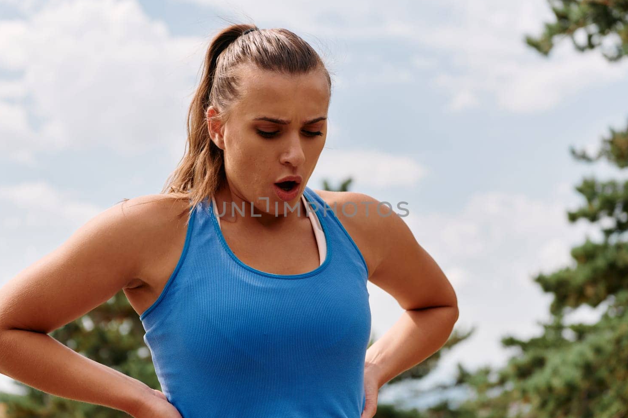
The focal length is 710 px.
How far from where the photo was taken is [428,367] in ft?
35.9

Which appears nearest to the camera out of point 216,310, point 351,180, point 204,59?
point 216,310

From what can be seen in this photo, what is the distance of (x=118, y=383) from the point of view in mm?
1691

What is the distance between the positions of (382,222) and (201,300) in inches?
26.8

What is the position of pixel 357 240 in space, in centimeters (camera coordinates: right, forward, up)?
(12, 201, -9)

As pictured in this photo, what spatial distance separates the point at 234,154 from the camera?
5.75 feet

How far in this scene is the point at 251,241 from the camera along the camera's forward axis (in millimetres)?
1800

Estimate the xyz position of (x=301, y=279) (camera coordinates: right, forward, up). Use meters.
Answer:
(-0.03, 1.72, -0.17)

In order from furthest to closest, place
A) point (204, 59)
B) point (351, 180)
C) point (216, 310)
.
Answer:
point (351, 180), point (204, 59), point (216, 310)

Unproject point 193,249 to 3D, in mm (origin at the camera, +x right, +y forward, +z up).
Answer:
(-288, 1706, -96)

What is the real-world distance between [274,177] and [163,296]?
39 cm

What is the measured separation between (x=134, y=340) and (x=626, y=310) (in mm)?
6811

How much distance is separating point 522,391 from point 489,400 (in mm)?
3005

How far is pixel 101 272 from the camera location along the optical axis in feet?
5.44

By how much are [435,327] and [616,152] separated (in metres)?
7.43

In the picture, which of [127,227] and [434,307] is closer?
[127,227]

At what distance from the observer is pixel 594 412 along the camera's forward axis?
874cm

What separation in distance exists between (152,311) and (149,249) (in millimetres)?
149

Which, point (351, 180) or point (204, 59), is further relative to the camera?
point (351, 180)

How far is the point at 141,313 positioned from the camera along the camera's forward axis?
177cm

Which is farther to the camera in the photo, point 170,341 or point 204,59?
point 204,59

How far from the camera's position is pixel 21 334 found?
5.36 feet

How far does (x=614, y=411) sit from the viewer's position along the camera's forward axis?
27.8 feet
